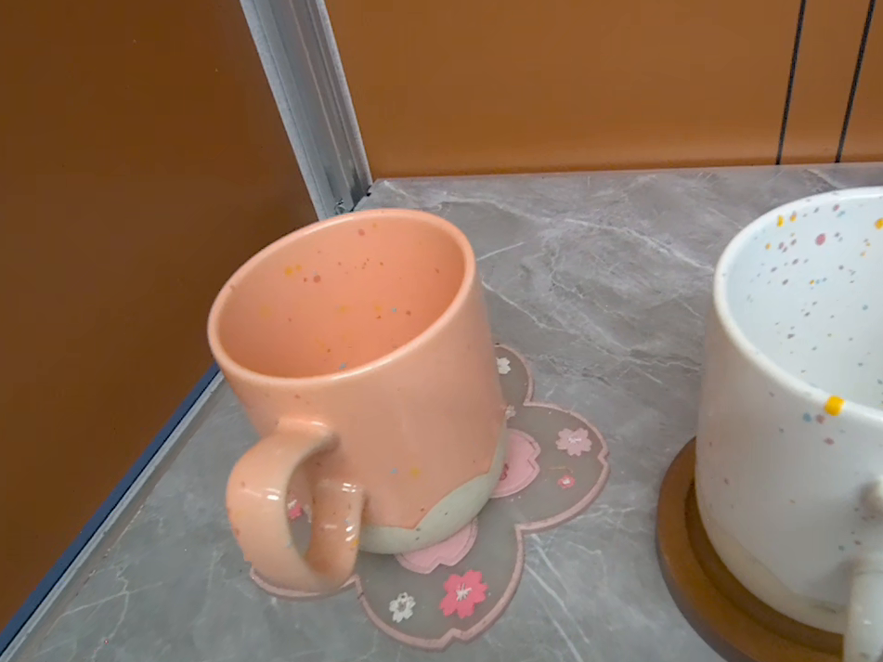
the peach cup width (real): 7.9 cm.
spatial distance the brown disc @ column 691, row 572 to the pink-flower coaster @ column 468, row 572: 8.0 cm.
deeper of the pink-flower coaster and the peach cup: The pink-flower coaster.
the brown disc distance from viewpoint: 21.1 cm.
longest side of the peach cup: 11.8 cm.
